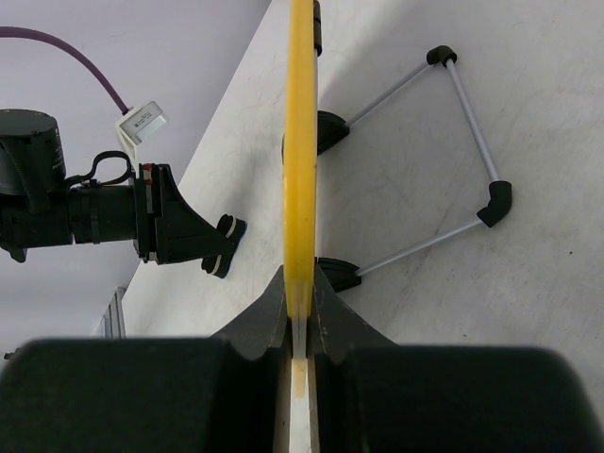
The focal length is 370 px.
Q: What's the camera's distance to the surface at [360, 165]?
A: 31.1 cm
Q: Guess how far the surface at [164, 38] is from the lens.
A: 68.0 cm
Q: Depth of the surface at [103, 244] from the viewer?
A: 74.8 cm
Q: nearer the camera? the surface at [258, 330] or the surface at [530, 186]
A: The surface at [258, 330]
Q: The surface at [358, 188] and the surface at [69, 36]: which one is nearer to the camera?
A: The surface at [358, 188]
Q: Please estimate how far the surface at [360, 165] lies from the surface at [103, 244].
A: 63.7 cm
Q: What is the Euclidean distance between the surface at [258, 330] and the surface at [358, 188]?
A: 23.5 cm
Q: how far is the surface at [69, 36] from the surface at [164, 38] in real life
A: 15.4 cm
